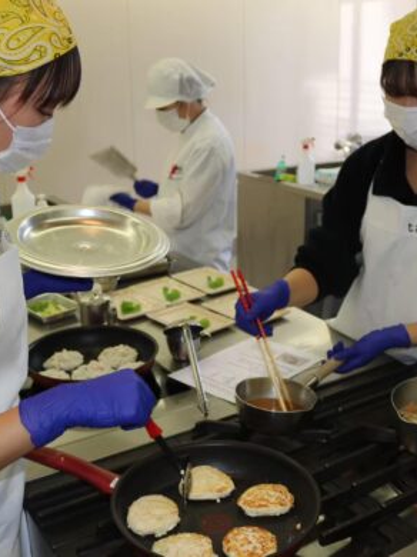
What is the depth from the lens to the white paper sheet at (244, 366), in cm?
155.1
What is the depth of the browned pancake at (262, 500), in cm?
103.2
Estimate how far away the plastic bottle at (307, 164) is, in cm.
362.9
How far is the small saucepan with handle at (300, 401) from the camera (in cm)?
127.4
